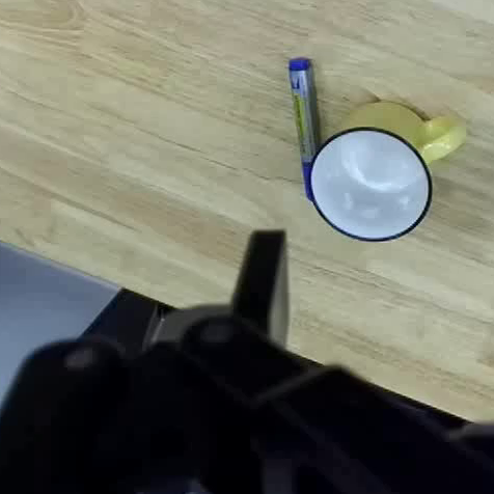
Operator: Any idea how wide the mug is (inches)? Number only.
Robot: 3.5
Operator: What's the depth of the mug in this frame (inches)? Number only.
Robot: 23.2
